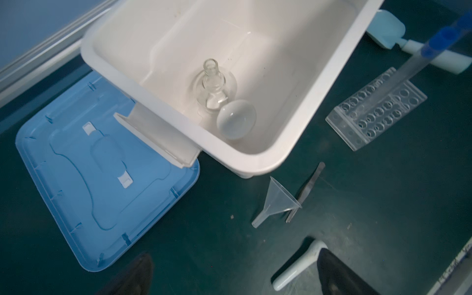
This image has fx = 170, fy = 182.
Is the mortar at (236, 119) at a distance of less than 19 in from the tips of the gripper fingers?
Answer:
Yes.
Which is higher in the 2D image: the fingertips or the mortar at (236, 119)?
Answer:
The mortar at (236, 119).
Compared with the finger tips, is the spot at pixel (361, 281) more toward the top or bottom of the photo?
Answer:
Bottom.
